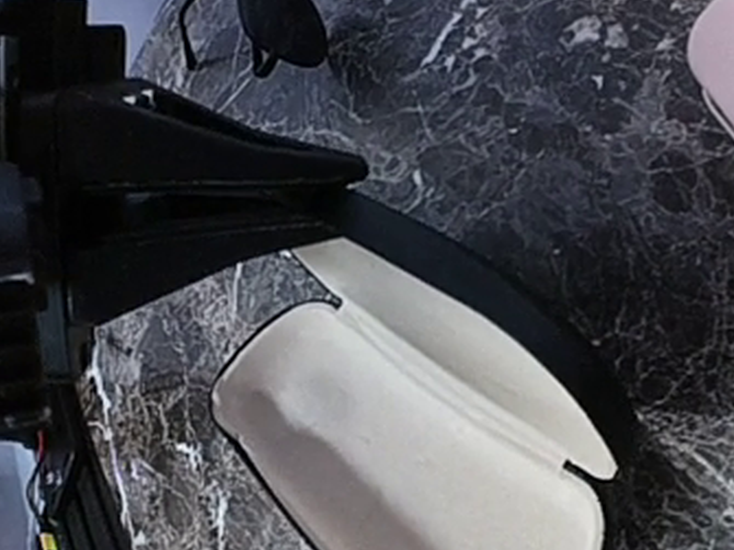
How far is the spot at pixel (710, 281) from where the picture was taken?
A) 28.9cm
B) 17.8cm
B)
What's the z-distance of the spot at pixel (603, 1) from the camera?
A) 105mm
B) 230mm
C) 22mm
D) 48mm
B)
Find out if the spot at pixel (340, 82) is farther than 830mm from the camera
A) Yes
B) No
B)
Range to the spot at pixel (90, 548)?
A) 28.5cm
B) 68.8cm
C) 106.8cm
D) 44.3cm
D)
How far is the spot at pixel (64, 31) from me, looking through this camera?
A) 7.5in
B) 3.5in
A)
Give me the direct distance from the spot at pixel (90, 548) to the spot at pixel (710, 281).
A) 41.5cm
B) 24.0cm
A)
